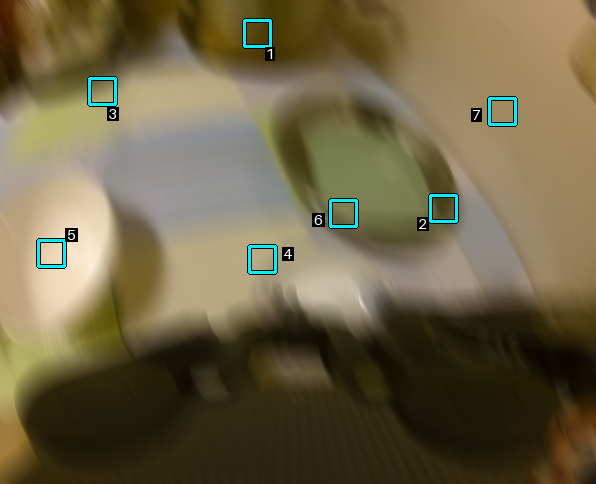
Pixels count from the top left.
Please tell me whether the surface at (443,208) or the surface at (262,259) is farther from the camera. surface at (443,208)
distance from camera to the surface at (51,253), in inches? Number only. 6.6
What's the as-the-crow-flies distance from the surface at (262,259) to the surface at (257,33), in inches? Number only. 12.0
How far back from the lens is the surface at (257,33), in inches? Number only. 11.8
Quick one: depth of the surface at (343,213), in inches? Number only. 10.1
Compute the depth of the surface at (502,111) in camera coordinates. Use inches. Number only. 10.8
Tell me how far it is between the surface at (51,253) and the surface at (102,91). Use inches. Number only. 10.2
